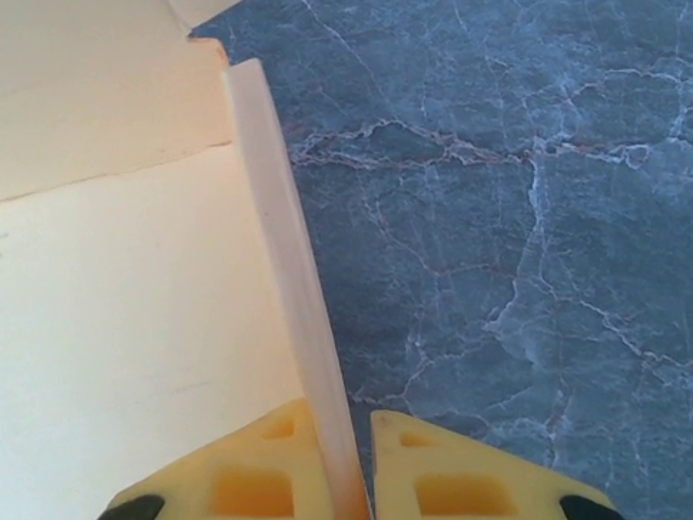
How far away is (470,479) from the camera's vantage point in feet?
0.239

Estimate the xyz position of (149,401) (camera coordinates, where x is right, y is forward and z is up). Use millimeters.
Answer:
(-38, 110, -27)

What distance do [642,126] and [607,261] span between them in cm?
3.3

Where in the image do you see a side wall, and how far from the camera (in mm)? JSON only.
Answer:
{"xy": [272, 215], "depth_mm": 77}

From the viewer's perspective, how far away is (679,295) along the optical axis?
122 mm

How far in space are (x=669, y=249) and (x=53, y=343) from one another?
131 millimetres

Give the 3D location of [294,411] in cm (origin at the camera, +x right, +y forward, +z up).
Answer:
(-0.8, 8.8, -2.3)

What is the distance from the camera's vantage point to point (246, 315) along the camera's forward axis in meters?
0.112

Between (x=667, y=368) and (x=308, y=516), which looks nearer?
(x=308, y=516)

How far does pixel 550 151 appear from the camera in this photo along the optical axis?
125 millimetres

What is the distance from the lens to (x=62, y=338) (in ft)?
0.367

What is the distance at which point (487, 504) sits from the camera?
0.074 metres

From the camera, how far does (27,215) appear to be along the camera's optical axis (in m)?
0.114

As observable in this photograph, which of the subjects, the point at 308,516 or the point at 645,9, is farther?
the point at 645,9

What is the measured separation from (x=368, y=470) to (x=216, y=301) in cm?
4.7

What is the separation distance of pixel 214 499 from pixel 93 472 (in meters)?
0.052

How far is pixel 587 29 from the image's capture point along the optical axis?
0.128 meters
